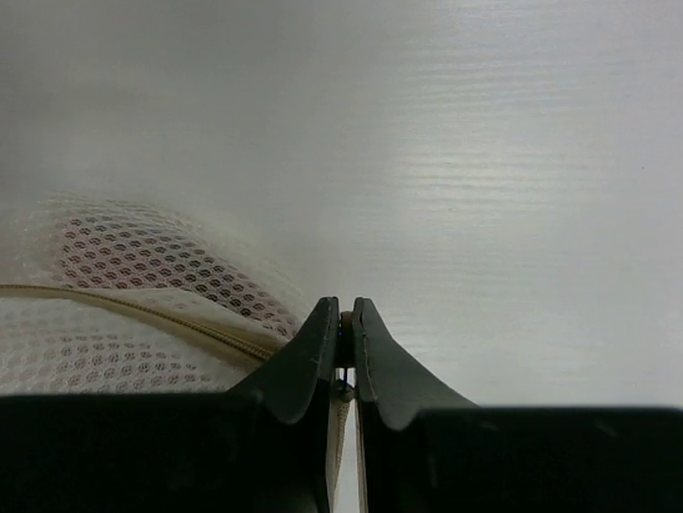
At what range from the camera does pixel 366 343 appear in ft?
0.34

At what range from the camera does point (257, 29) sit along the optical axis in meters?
0.20

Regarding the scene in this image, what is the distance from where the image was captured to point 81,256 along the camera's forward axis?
0.21 metres

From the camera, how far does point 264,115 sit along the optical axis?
20.7cm

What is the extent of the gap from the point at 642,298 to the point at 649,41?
112 millimetres

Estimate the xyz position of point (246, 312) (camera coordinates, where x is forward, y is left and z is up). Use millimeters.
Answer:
(213, 41, -24)

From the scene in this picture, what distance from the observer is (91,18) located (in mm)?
198

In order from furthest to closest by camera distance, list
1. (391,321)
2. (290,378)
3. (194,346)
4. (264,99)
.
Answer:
1. (391,321)
2. (264,99)
3. (194,346)
4. (290,378)

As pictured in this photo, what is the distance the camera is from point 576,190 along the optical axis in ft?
0.70

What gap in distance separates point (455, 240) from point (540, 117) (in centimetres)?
6.3

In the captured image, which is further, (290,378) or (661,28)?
(661,28)

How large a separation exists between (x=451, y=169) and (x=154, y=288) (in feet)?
0.45

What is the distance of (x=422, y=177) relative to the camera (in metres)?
0.21

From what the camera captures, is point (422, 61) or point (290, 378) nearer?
point (290, 378)

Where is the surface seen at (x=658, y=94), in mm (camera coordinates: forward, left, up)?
(200, -133, 68)

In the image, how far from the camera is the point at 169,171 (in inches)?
8.45

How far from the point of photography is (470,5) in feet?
0.63

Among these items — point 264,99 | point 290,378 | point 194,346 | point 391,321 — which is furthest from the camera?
point 391,321

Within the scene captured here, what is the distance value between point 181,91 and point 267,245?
0.07 m

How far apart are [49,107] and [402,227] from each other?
0.16 metres

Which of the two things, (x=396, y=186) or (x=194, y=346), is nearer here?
(x=194, y=346)

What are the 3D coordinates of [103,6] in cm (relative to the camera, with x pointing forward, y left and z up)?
(19.7, 9.8, 10.3)

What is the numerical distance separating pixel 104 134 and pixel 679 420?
8.96 inches
